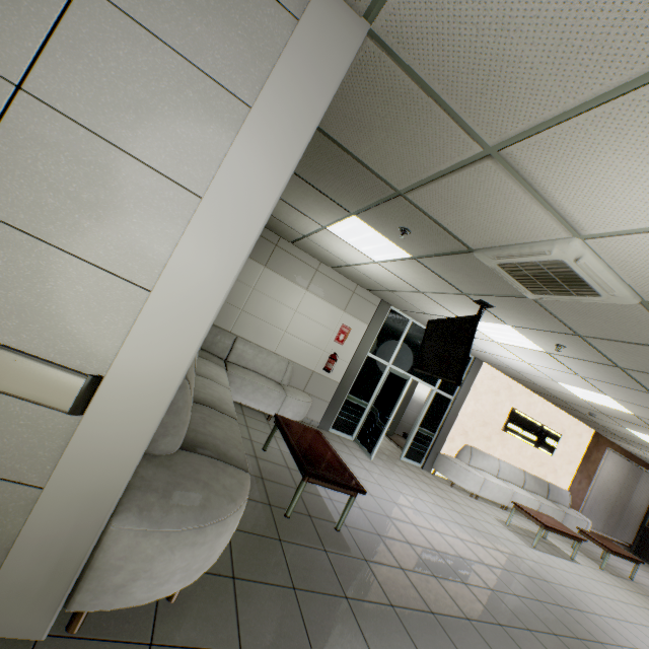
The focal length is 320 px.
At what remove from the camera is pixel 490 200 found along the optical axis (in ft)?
7.99

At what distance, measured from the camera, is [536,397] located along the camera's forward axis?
975cm

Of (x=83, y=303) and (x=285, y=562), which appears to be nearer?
(x=83, y=303)

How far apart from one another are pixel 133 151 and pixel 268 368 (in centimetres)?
543

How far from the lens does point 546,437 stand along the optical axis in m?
9.91

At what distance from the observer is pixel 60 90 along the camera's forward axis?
1.28 metres

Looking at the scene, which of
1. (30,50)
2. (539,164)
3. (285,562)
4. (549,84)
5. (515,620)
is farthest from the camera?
(515,620)

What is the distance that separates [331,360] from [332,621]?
16.3 ft

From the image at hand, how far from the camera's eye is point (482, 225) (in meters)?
2.80

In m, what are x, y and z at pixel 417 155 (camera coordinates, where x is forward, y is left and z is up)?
(2.36, -0.67, 1.23)

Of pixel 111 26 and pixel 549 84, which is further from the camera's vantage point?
pixel 549 84

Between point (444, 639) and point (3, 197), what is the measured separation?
4.17 metres

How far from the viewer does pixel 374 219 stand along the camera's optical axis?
12.2 feet

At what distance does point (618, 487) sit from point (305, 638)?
48.1ft

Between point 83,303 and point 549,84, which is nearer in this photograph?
point 83,303

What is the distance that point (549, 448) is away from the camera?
10.1 meters

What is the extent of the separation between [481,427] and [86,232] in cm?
1000

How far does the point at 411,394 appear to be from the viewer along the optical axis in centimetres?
1104

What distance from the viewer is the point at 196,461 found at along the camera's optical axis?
2.25 metres

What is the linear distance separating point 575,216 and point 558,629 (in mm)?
4828

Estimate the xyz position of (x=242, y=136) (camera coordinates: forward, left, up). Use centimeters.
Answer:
(150, 38, 87)

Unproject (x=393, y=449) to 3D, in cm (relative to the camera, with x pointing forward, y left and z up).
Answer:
(913, -195, -352)

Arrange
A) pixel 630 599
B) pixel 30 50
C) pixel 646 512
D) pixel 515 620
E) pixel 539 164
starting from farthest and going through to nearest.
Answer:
pixel 646 512 → pixel 630 599 → pixel 515 620 → pixel 539 164 → pixel 30 50
